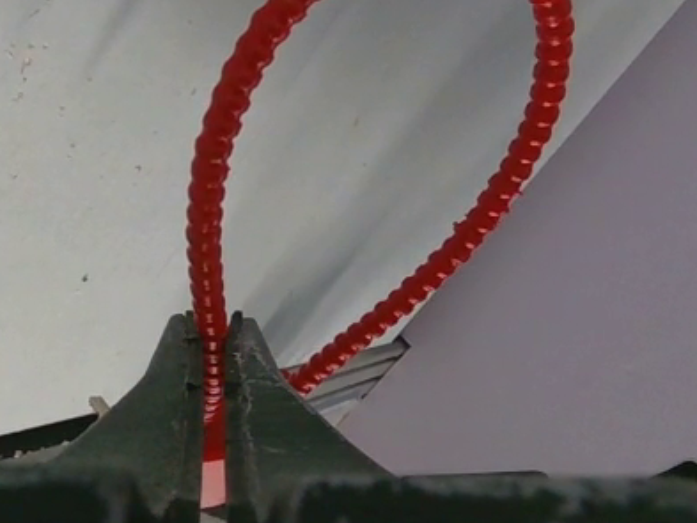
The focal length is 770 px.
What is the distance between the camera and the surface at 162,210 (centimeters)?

About 30.8 cm.

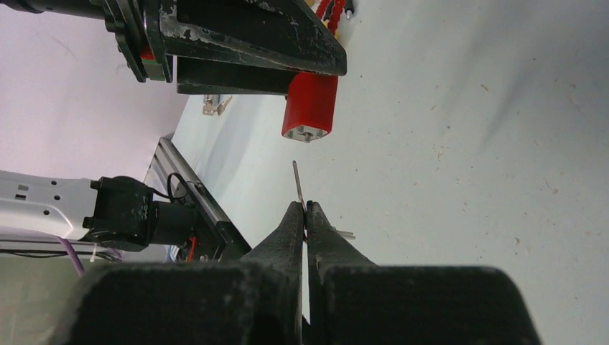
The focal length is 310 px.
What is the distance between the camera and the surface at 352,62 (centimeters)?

About 31.9 cm.

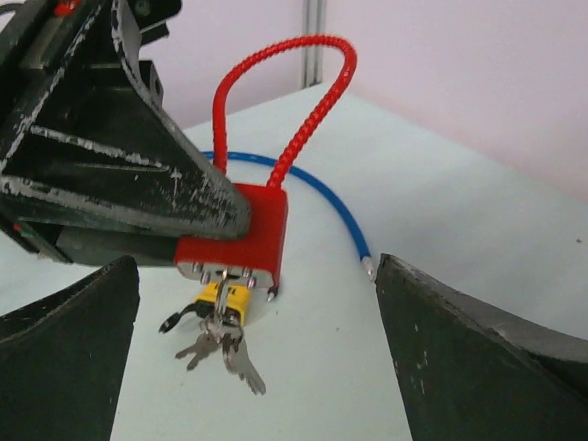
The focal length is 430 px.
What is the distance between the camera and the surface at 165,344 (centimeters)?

About 39.1 cm.

